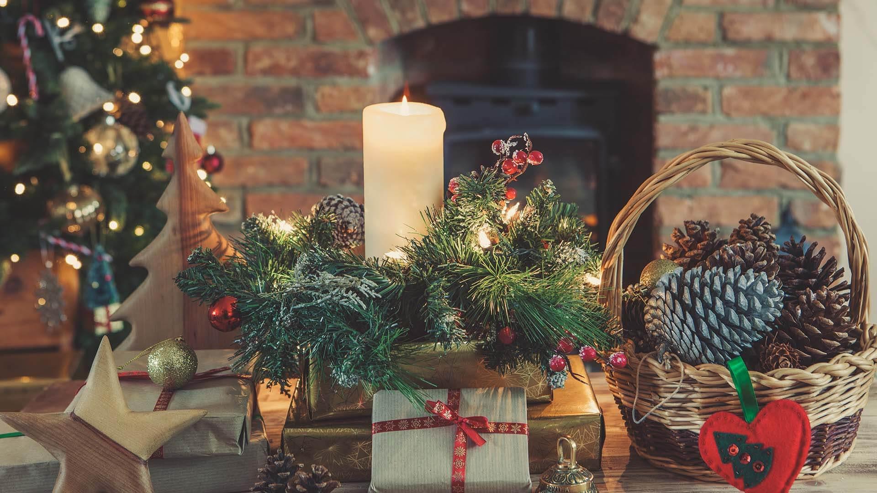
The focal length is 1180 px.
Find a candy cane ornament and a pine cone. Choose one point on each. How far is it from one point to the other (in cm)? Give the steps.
Candy cane ornament: at (27, 51), depth ≈ 176.7 cm
Pine cone: at (711, 312), depth ≈ 96.9 cm
Offset in the image plane ≈ 90.7 cm
Depth offset = 176.7 − 96.9 = 79.8 cm
Total distance = √(offset in the image plane² + depth offset²) = √(90.7² + 79.8²) = 120.8 cm
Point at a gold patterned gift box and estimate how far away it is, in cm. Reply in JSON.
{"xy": [540, 421], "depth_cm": 101.0}
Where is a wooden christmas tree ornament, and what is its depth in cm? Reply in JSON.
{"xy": [172, 254], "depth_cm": 113.3}
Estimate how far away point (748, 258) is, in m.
1.01
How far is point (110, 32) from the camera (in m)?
1.83
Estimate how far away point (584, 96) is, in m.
2.17
